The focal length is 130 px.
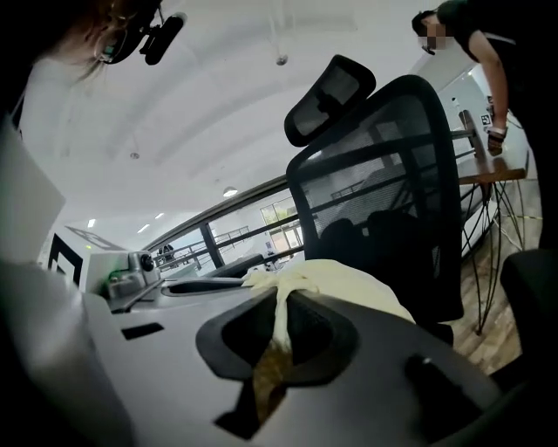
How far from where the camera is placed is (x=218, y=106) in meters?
2.327

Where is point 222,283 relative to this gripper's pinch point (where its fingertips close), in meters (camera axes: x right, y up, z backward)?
(-0.056, -0.012, -0.017)

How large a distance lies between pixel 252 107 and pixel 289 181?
367.5cm

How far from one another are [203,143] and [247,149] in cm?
162.8

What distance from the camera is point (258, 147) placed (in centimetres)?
461.6

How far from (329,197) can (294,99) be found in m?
4.151

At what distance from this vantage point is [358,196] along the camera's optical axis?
30.6 centimetres

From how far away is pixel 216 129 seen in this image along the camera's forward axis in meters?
2.994

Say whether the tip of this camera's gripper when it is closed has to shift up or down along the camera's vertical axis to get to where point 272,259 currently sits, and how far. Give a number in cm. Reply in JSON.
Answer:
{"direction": "down", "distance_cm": 17.3}

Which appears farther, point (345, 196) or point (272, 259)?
point (272, 259)

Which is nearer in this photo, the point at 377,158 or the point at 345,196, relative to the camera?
the point at 377,158

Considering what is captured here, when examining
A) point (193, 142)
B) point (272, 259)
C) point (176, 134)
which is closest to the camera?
point (272, 259)

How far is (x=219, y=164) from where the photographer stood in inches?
180.51

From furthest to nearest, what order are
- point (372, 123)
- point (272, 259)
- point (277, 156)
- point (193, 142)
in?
point (277, 156), point (193, 142), point (272, 259), point (372, 123)

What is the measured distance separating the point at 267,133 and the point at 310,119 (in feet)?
14.814

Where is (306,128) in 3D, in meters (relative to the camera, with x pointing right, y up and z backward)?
(0.088, 0.339, -0.416)

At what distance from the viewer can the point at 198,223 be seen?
76.6 centimetres

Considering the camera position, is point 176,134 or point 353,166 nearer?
point 353,166

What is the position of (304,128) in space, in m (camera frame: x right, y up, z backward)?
(0.082, 0.341, -0.418)

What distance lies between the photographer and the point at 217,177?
5.340 m

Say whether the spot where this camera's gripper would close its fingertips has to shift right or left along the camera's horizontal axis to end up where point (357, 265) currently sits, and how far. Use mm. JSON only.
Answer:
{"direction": "right", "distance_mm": 211}

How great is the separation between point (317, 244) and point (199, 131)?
415.9 cm

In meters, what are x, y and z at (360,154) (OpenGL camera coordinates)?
(0.201, 0.174, -0.286)

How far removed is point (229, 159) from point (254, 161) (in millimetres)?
1180

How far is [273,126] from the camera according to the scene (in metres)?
3.729

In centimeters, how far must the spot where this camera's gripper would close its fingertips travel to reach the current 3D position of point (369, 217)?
29.0

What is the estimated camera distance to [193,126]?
2508 mm
